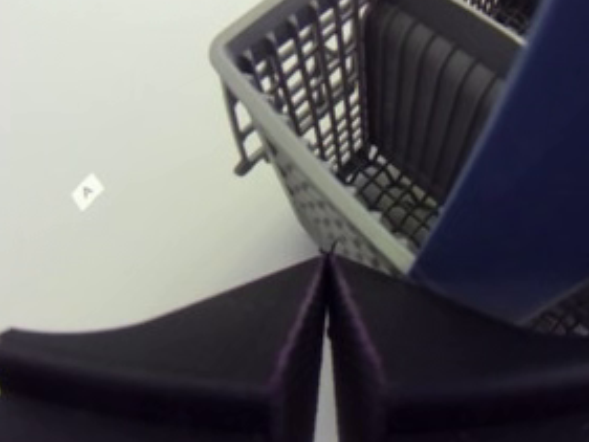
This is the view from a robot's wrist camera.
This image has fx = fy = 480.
At what distance from the camera does the spot at pixel (189,105) appear?
around 24.8 cm
Of the spot at pixel (367,91) and the spot at pixel (162,55), is the latter farther from the camera?
yes
Could you estimate how far the spot at pixel (189,45) is from the camera?
around 26.3 cm
If I drew a straight line from the spot at pixel (189,105) to the spot at pixel (164,99), how long would it be?
around 1.8 cm
Judging from the image, how far is the spot at pixel (189,45) from the spot at pixel (162,55)?
around 1.8 cm
Which has the larger distance to the camera, the spot at pixel (437,55) or the spot at pixel (164,99)?
the spot at pixel (164,99)
